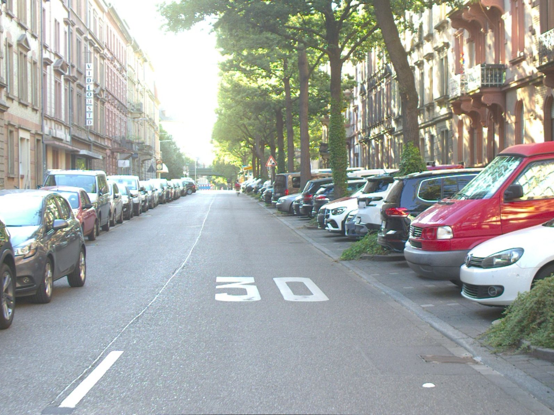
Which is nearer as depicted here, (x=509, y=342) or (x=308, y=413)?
(x=308, y=413)

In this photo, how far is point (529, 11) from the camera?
42268 mm

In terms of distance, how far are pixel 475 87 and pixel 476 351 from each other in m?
40.9

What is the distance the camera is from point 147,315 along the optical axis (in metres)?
14.0

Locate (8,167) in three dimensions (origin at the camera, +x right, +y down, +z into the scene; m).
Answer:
(-10.88, -1.63, 47.93)

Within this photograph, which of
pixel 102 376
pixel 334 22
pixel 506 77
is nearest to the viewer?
pixel 102 376

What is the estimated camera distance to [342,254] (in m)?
25.2

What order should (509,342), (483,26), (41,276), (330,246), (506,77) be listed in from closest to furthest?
(509,342) → (41,276) → (330,246) → (506,77) → (483,26)

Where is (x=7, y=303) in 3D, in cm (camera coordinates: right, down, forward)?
(-283, 101, 1241)

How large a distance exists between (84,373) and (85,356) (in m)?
0.99

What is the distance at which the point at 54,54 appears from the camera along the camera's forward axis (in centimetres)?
6091

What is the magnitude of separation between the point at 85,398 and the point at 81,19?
66027 millimetres

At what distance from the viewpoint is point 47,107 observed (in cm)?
5805

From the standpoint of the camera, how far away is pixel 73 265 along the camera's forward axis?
16339mm

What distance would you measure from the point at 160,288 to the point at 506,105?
102 feet

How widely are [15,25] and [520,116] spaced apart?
2155cm

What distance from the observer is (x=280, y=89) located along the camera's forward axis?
6749 centimetres

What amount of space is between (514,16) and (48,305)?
3222cm

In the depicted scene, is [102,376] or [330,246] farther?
[330,246]

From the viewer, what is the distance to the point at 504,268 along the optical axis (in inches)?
504

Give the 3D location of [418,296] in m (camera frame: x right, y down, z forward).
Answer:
(1.92, 1.20, 16.15)

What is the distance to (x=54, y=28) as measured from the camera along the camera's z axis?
61.9 metres
